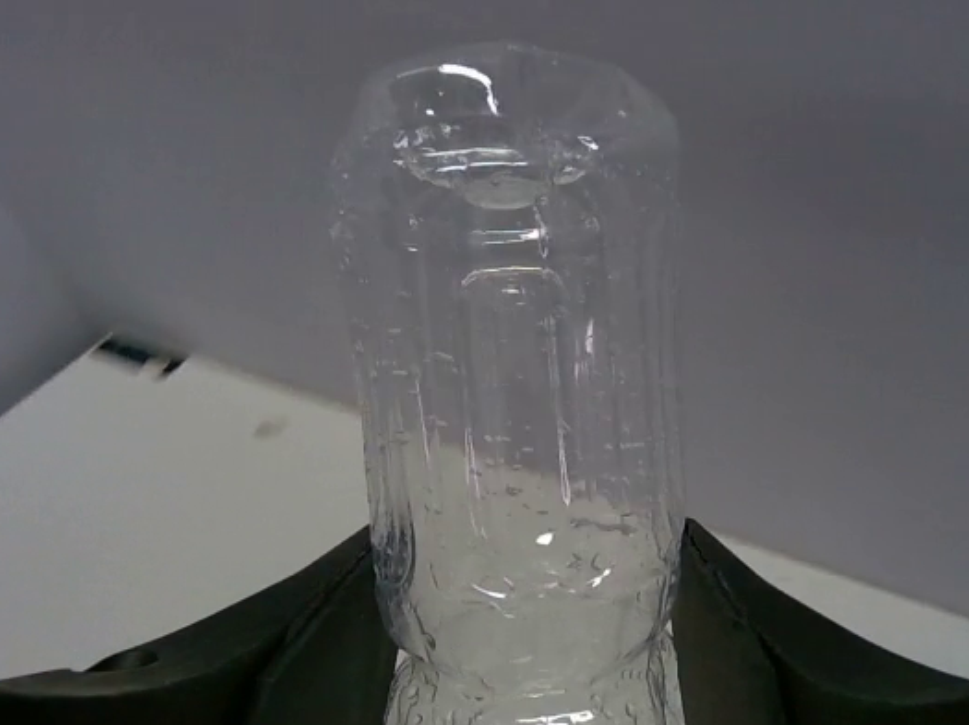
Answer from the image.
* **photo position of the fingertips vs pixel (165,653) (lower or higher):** higher
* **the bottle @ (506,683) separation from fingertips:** 5 centimetres
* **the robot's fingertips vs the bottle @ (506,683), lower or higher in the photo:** higher
